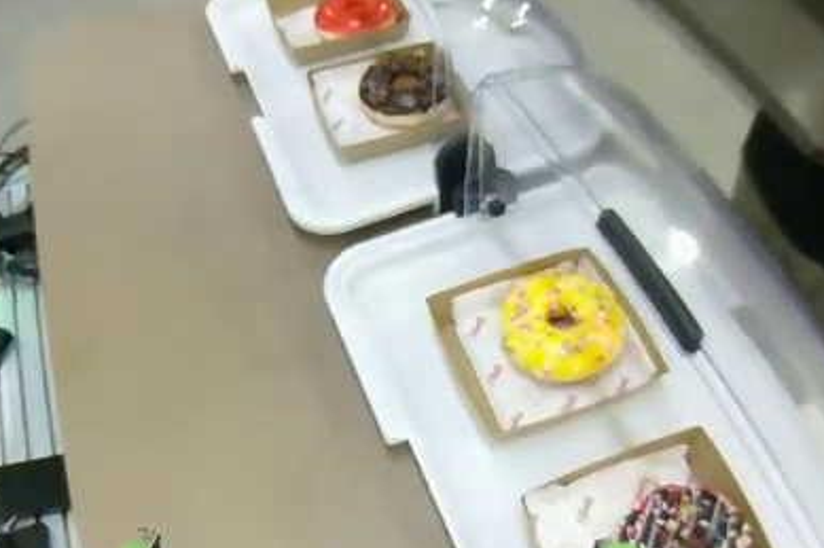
Question: From this photo, how wide is the chocolate donut at (405, 87)? A rough figure will do. Write numbers in words.
Answer: nine centimetres

Question: From where the camera stands, is the white tray at (380, 282) or the chocolate donut at (405, 87) closer?
Answer: the white tray

Question: ok so the red glazed donut at (356, 9) and the yellow sprinkled donut at (564, 324), which one is further away from the camera in this shot
Answer: the red glazed donut

Question: If you stretched a string from the chocolate donut at (405, 87) straight to the red glazed donut at (356, 9), how long would it be? A rough figure will do. Write numbers in words.
Answer: fifteen centimetres

